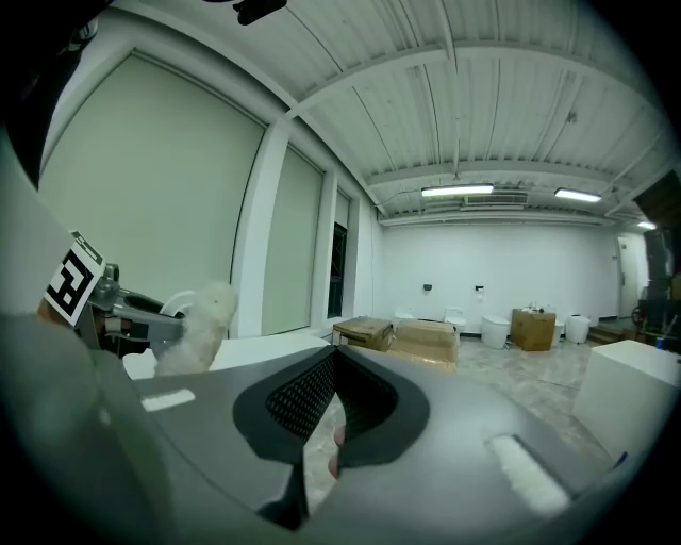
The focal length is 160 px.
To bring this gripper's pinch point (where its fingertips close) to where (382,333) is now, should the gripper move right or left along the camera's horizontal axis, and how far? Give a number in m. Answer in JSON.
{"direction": "right", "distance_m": 0.491}

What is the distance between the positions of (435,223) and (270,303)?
349.4 cm

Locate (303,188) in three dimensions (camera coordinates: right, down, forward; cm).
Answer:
(-40.2, -94.9, 175.4)

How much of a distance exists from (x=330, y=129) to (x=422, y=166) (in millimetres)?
1423

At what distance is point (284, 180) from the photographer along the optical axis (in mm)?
1508

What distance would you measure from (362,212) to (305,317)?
6.524 ft

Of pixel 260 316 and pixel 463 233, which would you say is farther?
pixel 463 233

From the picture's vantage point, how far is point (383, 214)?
342.1 cm

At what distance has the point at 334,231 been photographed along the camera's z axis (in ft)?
8.175

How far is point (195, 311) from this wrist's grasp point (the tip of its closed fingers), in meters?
0.178

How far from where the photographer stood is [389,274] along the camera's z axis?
3543 millimetres

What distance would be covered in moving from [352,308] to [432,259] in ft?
6.711

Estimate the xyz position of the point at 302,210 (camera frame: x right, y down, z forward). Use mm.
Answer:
(-403, -680, 1752)

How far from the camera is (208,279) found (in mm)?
987

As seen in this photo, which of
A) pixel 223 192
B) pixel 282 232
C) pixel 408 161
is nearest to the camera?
pixel 223 192

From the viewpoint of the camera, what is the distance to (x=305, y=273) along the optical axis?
183.4 centimetres

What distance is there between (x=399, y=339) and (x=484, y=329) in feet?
7.881

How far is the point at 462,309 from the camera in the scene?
2.612 m

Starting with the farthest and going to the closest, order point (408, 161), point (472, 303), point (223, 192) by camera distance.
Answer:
point (472, 303), point (408, 161), point (223, 192)

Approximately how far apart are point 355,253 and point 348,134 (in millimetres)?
1708

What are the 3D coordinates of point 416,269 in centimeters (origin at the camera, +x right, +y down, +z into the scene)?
(168.4, -0.3, 327.4)

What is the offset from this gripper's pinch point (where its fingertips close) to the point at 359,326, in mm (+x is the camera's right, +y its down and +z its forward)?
(238, 571, 1620)

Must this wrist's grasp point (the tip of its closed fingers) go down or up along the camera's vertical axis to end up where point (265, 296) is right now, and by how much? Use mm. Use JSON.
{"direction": "down", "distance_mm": 187}

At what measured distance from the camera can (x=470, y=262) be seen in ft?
8.917

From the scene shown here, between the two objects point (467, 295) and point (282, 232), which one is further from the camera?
point (467, 295)

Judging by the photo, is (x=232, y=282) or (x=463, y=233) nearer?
(x=232, y=282)

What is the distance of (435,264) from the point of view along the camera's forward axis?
121.35 inches
